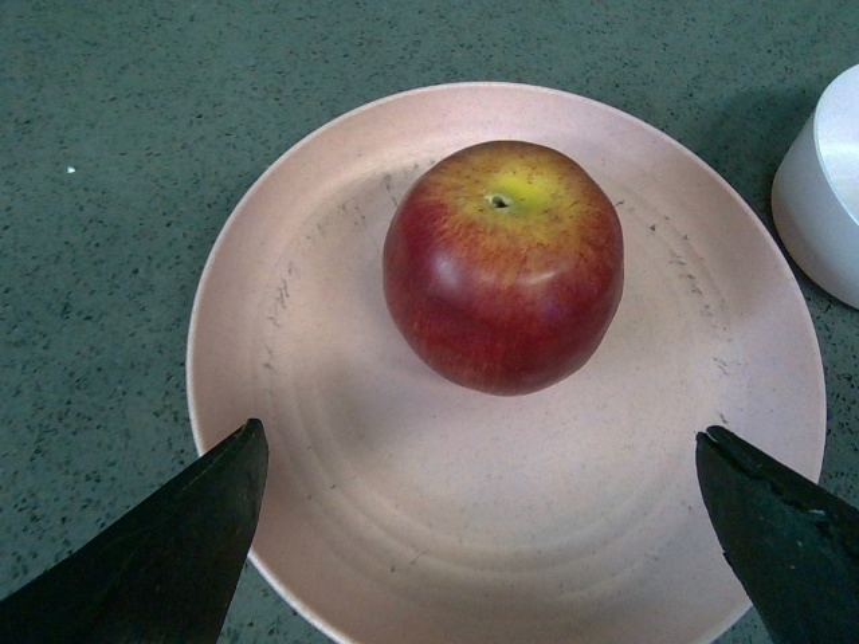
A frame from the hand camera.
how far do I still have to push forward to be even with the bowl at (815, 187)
13.0 cm.
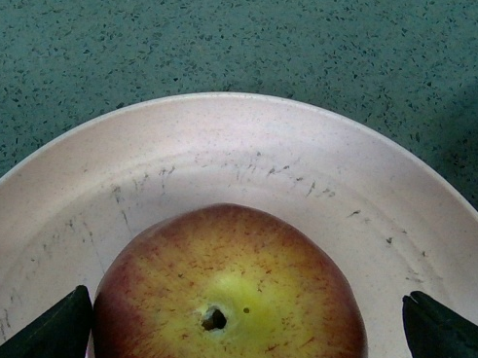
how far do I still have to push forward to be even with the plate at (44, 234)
5.5 cm.
